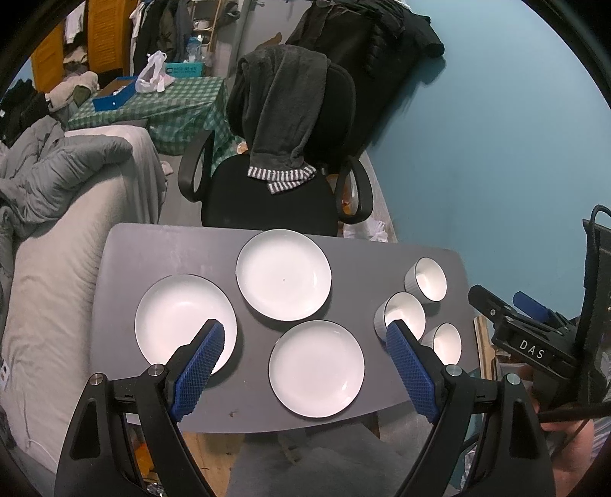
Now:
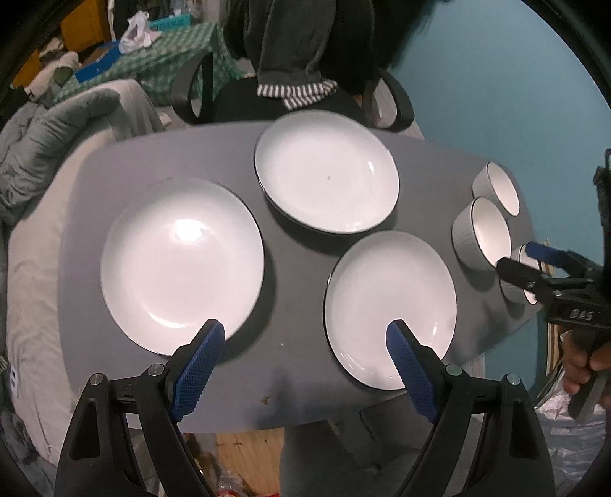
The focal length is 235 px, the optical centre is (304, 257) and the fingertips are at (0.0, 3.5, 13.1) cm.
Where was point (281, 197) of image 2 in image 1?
[250, 294]
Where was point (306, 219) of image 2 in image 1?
[263, 310]
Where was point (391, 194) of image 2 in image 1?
[323, 293]
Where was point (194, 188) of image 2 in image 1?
[196, 283]
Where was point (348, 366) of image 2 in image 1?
[284, 400]
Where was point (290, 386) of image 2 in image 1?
[249, 407]
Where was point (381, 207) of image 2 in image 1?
[314, 303]
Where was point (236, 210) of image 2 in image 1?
[221, 300]
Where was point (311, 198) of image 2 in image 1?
[269, 295]
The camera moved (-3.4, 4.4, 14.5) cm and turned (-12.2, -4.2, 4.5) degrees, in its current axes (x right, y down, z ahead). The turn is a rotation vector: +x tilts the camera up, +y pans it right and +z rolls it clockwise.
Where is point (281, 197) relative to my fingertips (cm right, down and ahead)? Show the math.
Same point in image 1: (250, 294)
Lens distortion: small
With the camera's turn undone = (250, 294) rotated by (12.2, 4.2, -4.5) degrees = (269, 247)
Parallax in y = 247 - 197 = 50 px
Pixels from centre = 247 - 257 = -10 px
Depth = (focal length * move down - pixels from centre * move ahead) / parallax = (235 * 4.4 - (-10) * 14.5) / 50 = (1034 - (-145)) / 50 = 1179 / 50 = 23.6 cm
Right of the camera = (x - centre x) * depth / focal length = (281 - 304) * 23.6 / 235 = -2.3 cm
Down from the camera = (y - centre y) * depth / focal length = (197 - 257) * 23.6 / 235 = -6.0 cm
From the fingertips = (right, down, depth) - fingertips = (-2.3, -6.0, 23.6) - (0.0, 3.5, 13.1) = (-2.3, -9.5, 10.5) cm
Is that point where the fingertips would close? no
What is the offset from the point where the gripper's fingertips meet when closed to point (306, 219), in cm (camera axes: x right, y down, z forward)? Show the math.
Same point in image 1: (263, 310)
Lens distortion: small
With the camera's turn undone = (263, 310) rotated by (12.2, 4.2, -4.5) degrees = (284, 261)
Parallax in y = 261 - 219 = 42 px
Pixels from centre = 261 - 257 = 4 px
Depth = (focal length * move down - pixels from centre * move ahead) / parallax = (235 * 4.4 - 4 * 14.5) / 42 = (1034 - 58) / 42 = 976 / 42 = 23.2 cm
Right of the camera = (x - centre x) * depth / focal length = (306 - 304) * 23.2 / 235 = 0.2 cm
Down from the camera = (y - centre y) * depth / focal length = (219 - 257) * 23.2 / 235 = -3.8 cm
From the fingertips = (right, down, depth) - fingertips = (0.2, -3.8, 23.2) - (0.0, 3.5, 13.1) = (0.2, -7.3, 10.1) cm
Is that point where the fingertips would close? no
